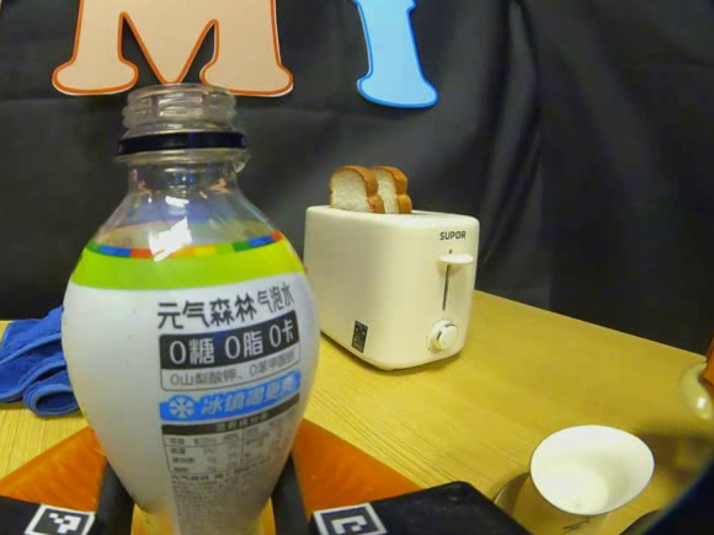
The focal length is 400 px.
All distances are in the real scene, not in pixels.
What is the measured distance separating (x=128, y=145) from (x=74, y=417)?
279 millimetres

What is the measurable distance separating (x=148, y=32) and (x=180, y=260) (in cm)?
60.2

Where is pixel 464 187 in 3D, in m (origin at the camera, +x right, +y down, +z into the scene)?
(0.242, -0.184, 0.823)

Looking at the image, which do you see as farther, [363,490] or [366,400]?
[366,400]

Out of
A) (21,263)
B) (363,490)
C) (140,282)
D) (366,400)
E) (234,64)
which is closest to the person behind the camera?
(140,282)

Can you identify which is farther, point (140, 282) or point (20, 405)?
point (20, 405)

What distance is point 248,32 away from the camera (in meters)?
0.528

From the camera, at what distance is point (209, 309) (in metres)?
0.067

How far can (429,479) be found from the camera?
239 millimetres

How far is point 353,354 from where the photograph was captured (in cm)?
45.5

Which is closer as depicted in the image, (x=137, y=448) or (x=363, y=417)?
(x=137, y=448)

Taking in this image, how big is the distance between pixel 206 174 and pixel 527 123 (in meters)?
1.034

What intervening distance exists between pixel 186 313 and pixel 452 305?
0.390m

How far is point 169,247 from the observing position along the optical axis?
0.068m

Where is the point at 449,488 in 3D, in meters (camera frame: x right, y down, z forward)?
(0.032, 0.066, 0.090)

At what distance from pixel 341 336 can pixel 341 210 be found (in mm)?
169

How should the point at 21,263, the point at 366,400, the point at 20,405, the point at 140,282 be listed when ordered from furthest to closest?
the point at 21,263 > the point at 366,400 > the point at 20,405 > the point at 140,282

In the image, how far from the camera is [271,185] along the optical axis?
2.066 ft

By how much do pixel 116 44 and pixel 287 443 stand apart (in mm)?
623

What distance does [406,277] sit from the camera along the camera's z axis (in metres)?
0.396

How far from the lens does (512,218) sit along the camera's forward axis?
3.058ft

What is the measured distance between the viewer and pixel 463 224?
1.366 feet

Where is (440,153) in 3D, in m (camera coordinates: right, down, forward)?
(0.183, -0.252, 0.770)
